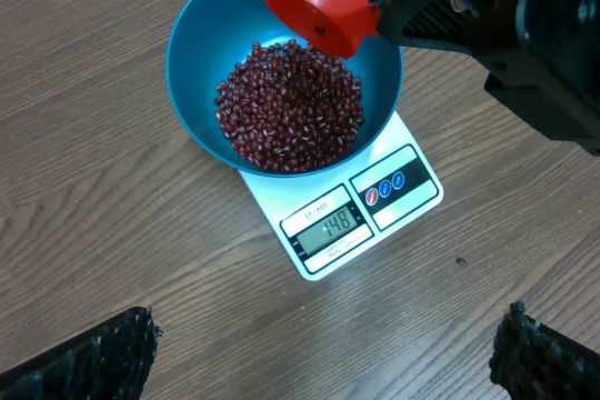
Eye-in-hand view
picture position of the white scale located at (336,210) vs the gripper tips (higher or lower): higher
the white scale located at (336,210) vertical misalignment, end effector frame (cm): down by 8
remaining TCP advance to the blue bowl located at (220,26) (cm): 25
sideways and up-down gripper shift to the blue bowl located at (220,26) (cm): left by 9, up by 7
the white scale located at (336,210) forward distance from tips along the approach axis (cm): 22
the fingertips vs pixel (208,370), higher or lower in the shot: higher
